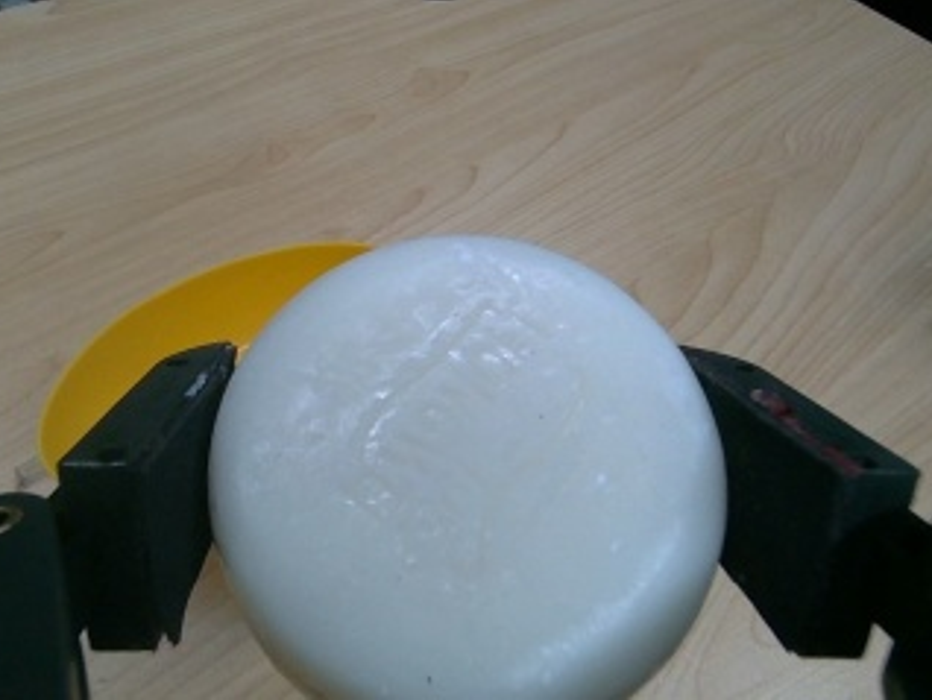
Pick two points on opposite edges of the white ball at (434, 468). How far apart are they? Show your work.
Physical size ~ 6.1 cm
Edge pixels: (212, 468), (722, 468)
Size in the image = 722 - 212 = 510 px
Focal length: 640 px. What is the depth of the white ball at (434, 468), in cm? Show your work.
Depth = focal length * physical size / size in the image = 640 * 6.1 / 510 = 7.7 cm
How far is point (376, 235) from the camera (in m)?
0.289
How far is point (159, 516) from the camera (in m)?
0.069
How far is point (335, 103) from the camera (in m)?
0.336
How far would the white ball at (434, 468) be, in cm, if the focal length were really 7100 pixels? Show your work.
Depth = focal length * physical size / size in the image = 7100 * 6.1 / 510 = 84.9 cm
